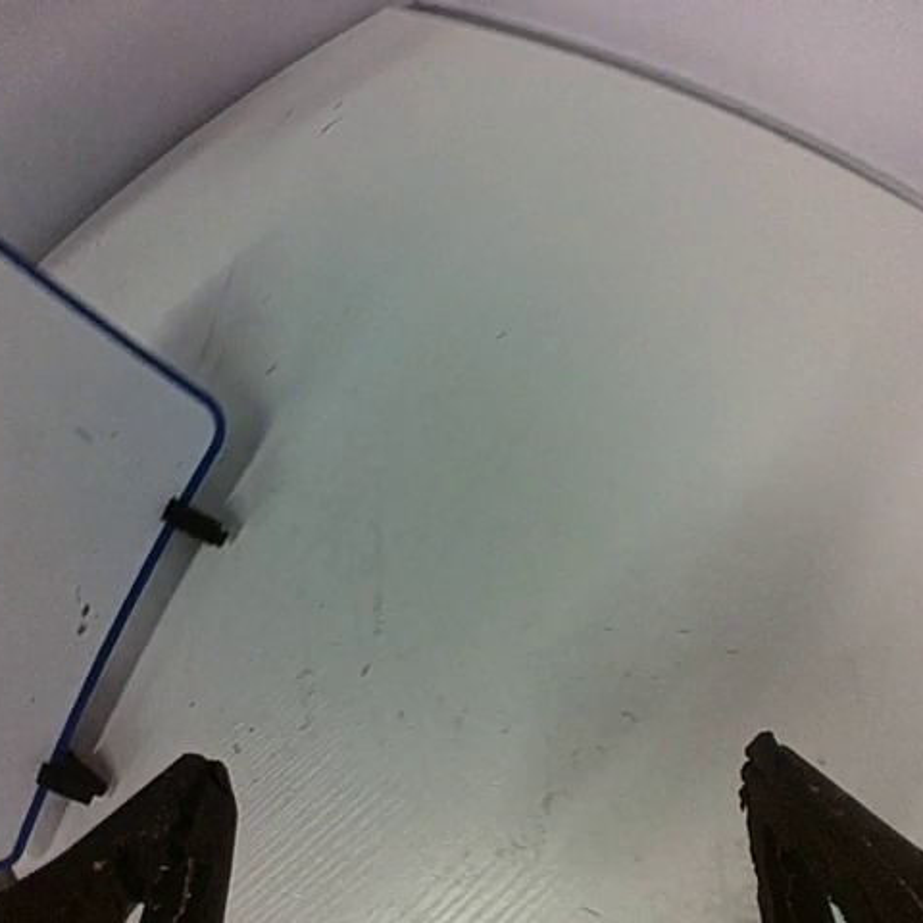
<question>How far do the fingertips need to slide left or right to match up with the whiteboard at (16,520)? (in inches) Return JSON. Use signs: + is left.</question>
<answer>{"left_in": 8.8}</answer>
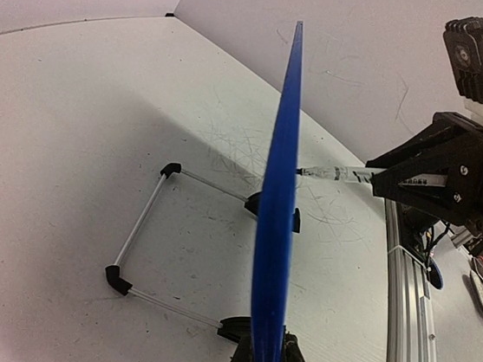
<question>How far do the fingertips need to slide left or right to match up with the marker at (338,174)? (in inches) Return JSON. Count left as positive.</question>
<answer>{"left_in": -1.7}</answer>
